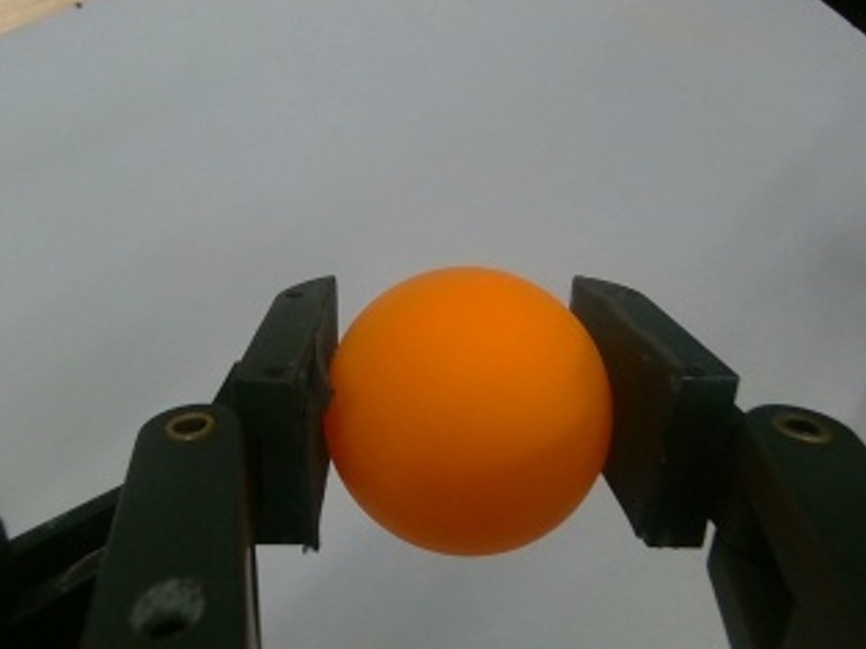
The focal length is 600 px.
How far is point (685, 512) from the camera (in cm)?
8.0
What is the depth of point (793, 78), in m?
0.354
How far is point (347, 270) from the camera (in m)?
0.243
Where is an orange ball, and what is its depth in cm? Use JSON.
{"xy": [468, 422], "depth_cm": 8.0}
